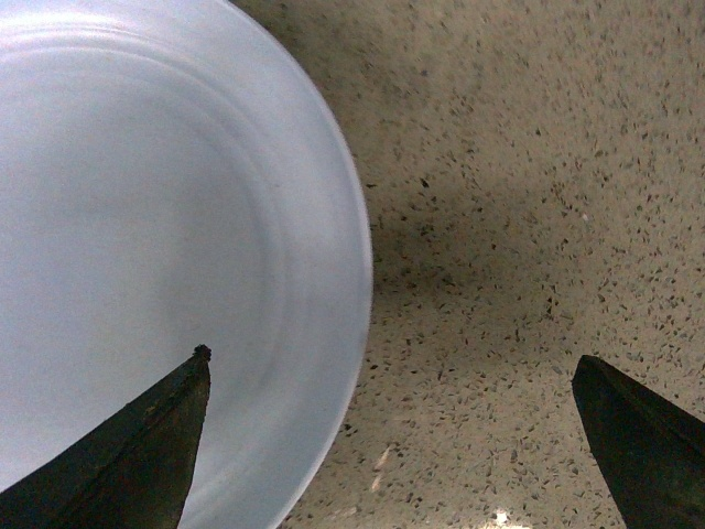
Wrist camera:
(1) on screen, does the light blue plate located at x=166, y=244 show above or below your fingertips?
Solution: above
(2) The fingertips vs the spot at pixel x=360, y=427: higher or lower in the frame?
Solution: higher
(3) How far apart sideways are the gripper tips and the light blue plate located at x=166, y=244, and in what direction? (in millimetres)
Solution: left by 68
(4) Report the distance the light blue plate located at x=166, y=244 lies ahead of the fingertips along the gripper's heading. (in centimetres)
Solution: 5.1
